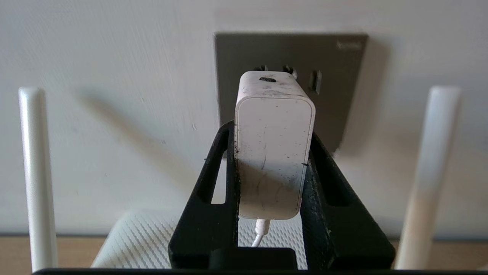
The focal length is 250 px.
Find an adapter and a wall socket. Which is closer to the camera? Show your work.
Adapter: at (275, 149), depth ≈ 9.6 cm
Wall socket: at (339, 92), depth ≈ 15.7 cm
Compare the depths: 9.6 < 15.7
Closer to the camera: adapter
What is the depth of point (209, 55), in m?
0.154
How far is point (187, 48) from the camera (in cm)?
15.2
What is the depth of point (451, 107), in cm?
17.6
